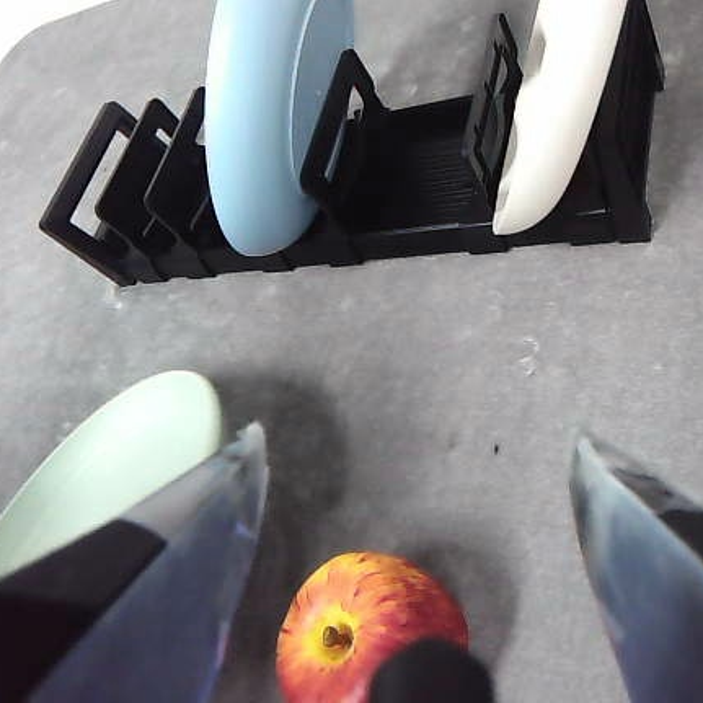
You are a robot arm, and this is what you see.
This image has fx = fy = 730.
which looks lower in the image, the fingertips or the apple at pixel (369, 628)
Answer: The apple at pixel (369, 628) is lower in the image.
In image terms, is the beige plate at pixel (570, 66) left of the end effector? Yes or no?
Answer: No.
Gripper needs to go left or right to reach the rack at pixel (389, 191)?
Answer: Confirmed: left.
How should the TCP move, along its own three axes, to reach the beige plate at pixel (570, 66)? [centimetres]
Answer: Move 5.5 cm to the right, 5.8 cm up and 16.3 cm forward.
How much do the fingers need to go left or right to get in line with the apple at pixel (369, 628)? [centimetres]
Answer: About 1.8 cm to the left, I think.
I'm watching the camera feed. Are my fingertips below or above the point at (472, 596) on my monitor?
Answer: In the image, the fingertips are above the point at (472, 596).
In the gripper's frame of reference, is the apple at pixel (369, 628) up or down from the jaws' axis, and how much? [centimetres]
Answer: The gripper's vertical error to the apple at pixel (369, 628), expressed in its own frame, is 13.5 cm down.
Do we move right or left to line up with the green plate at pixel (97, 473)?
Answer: Left, I think.
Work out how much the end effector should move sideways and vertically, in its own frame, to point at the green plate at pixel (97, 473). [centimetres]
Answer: In the gripper frame, pointing the fingers straight at the green plate at pixel (97, 473) calls for a shift of 18.6 cm to the left and 17.2 cm down.
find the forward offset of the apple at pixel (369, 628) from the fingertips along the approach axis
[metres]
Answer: Estimated 0.095 m.
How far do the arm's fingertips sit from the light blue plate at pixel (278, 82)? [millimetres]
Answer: 260 mm from the fingertips.
